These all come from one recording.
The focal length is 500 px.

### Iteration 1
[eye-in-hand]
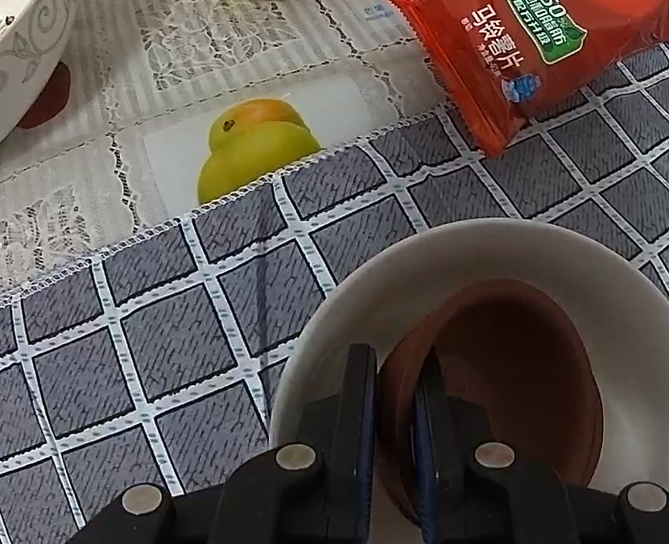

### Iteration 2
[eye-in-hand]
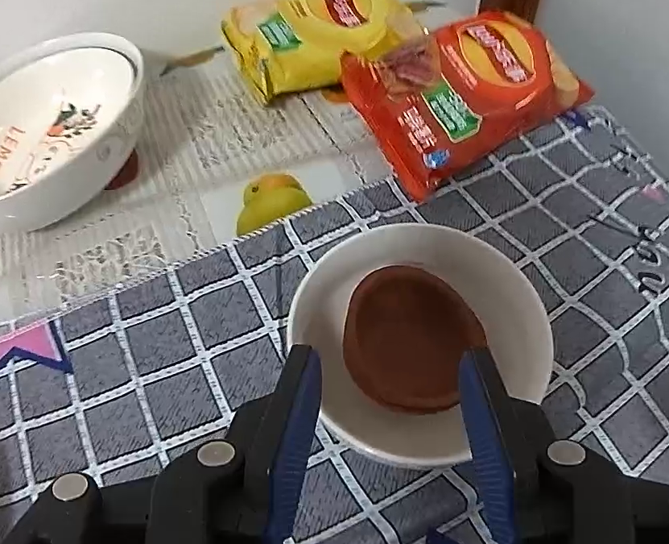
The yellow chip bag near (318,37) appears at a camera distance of 14.8 inches.
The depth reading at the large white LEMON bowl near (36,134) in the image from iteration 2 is 14.4 inches.
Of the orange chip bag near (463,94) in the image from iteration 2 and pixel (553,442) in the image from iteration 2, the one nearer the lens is pixel (553,442) in the image from iteration 2.
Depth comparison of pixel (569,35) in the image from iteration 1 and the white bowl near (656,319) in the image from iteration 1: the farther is pixel (569,35) in the image from iteration 1.
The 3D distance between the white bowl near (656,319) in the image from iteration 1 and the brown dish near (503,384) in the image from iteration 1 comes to 2.0 inches.
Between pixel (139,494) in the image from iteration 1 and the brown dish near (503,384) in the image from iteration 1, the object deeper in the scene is the brown dish near (503,384) in the image from iteration 1.
